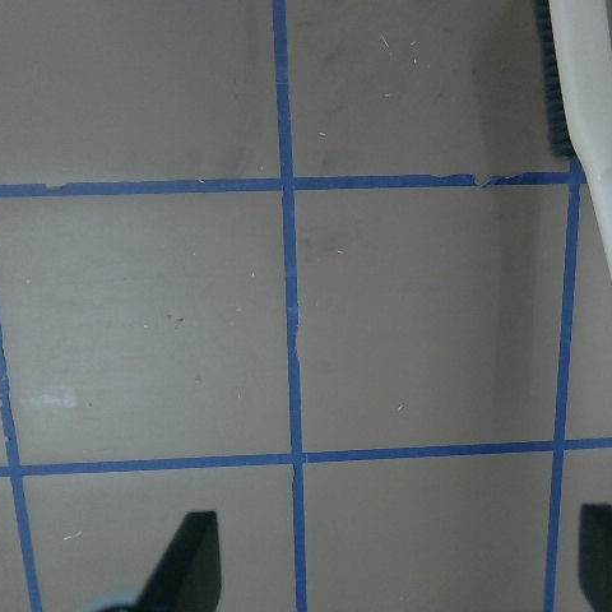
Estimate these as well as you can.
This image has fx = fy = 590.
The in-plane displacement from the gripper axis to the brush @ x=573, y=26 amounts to 14.4 cm to the right and 23.0 cm up.
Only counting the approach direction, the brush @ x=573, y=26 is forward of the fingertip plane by 28.8 cm.
